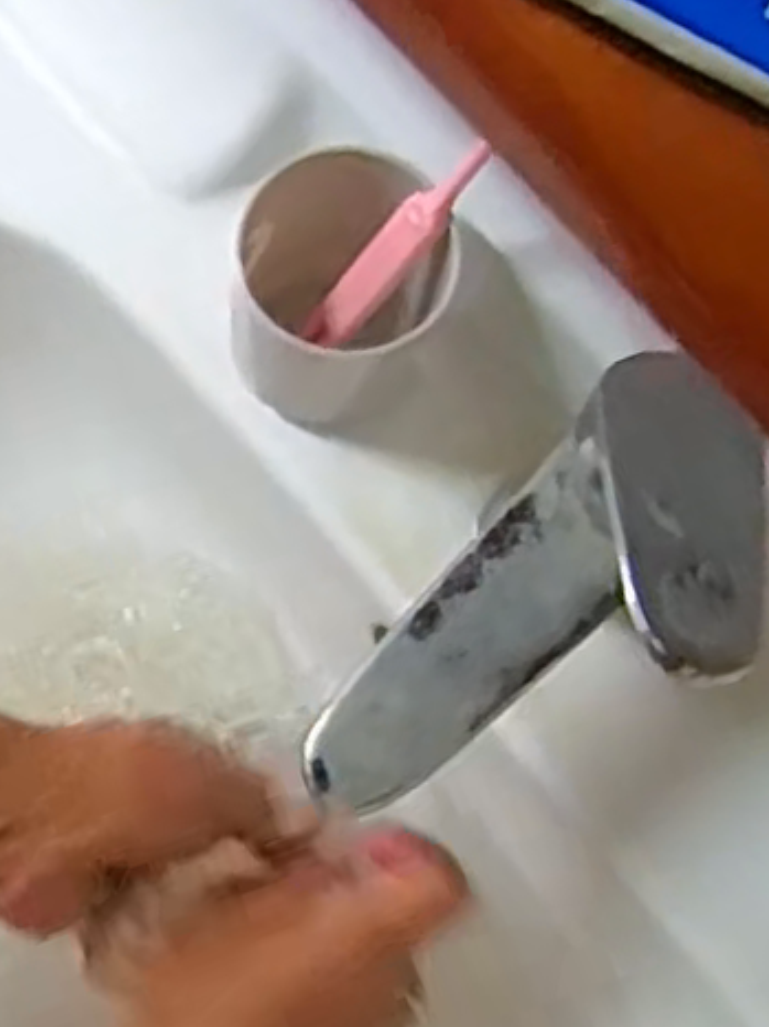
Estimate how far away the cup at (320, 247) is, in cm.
50.5
